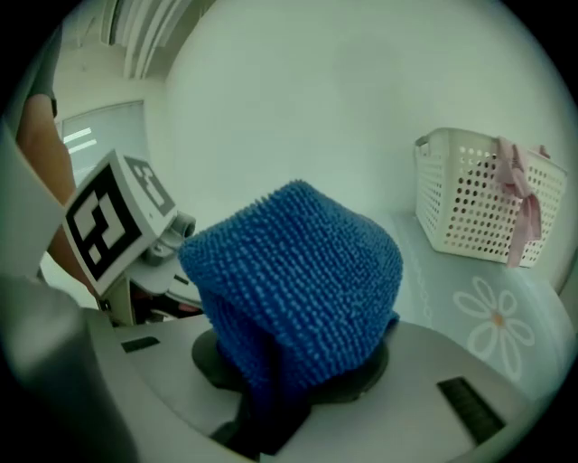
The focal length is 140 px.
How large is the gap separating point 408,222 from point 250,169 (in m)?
0.575

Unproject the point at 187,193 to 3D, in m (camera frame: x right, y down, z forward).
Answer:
(-0.515, -0.190, 0.576)

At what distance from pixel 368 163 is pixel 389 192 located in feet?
0.381

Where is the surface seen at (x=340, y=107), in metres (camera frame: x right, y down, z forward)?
(0.167, -0.409, 0.343)

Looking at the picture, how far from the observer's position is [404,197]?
35.7 centimetres

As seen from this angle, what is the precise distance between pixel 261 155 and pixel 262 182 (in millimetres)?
103

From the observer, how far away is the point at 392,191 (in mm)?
373

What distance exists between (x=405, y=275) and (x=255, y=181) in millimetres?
552

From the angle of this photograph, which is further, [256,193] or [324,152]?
[256,193]

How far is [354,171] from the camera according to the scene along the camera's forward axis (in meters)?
0.420

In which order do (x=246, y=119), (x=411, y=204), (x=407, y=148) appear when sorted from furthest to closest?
(x=246, y=119), (x=411, y=204), (x=407, y=148)

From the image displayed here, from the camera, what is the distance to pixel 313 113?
396 mm

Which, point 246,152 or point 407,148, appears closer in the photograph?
point 407,148

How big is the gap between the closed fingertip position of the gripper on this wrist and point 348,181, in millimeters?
462

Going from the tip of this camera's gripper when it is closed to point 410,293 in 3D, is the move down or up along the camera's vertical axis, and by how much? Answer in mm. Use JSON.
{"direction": "down", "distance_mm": 32}

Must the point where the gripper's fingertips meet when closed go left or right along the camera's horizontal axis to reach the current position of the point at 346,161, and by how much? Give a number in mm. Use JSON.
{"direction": "right", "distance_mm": 199}

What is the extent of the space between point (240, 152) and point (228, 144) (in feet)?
0.220

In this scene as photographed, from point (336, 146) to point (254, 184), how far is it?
0.342 m

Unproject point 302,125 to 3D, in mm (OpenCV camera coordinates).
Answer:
(43, -389, 428)

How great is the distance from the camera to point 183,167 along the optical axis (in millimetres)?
523

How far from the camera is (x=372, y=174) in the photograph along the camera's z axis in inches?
15.39

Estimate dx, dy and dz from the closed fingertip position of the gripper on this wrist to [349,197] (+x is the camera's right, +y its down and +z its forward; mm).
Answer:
(221, -176, 362)

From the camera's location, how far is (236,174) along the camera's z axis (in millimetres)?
529

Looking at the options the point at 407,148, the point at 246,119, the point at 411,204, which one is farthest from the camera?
the point at 246,119

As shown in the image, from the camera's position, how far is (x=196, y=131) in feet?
1.488

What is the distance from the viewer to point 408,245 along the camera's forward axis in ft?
0.755

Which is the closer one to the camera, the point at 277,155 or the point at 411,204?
the point at 411,204
